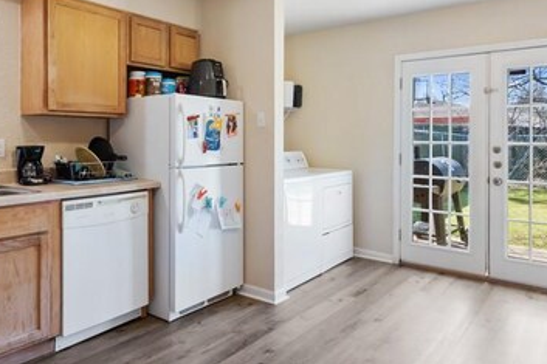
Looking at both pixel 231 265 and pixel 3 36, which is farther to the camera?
pixel 231 265

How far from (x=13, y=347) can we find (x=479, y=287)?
3354 millimetres

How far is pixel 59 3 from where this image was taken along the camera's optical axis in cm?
254

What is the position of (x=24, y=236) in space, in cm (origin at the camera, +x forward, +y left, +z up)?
(214, 128, -27)

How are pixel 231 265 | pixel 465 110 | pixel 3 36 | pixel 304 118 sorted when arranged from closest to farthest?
1. pixel 3 36
2. pixel 231 265
3. pixel 465 110
4. pixel 304 118

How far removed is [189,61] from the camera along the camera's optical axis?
3427mm

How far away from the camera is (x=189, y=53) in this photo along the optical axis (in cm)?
344

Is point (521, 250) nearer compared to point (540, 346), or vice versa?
point (540, 346)

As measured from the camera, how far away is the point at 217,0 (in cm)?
344

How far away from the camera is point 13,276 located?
6.96ft

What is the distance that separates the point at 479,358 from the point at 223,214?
68.3 inches

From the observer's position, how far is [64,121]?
2.91m

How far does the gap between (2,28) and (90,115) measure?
730 millimetres

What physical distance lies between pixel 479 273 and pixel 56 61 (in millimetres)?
3677

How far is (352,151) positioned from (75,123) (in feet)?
8.79

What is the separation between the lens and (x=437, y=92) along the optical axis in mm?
4081

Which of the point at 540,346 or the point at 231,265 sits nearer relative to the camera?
the point at 540,346

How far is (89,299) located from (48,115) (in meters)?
1.22

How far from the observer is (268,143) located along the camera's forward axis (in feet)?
10.6

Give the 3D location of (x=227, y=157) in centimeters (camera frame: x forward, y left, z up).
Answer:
(317, 35, 18)

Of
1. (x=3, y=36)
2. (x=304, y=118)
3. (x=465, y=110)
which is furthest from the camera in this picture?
(x=304, y=118)

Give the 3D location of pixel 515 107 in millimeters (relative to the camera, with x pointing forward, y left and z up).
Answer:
(3781, -1919, 608)

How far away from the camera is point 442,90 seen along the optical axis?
4.06 m
